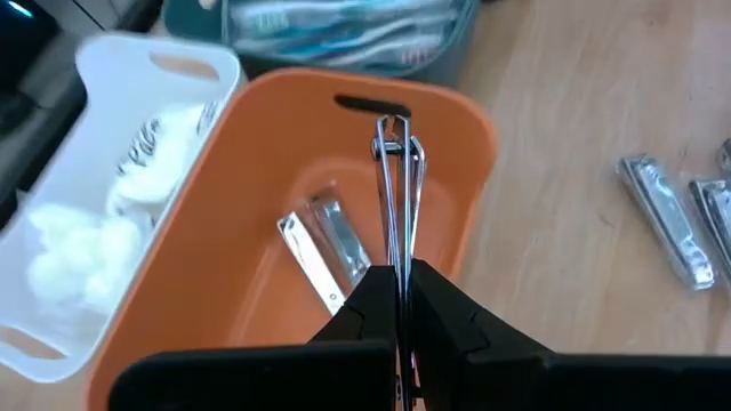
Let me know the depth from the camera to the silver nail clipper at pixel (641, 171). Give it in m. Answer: 0.219
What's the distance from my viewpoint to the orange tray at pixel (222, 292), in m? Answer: 0.234
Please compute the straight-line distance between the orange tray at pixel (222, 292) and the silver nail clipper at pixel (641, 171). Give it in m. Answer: 0.267
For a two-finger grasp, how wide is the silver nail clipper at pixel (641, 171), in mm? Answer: 19
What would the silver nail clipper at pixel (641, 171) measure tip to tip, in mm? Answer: 82
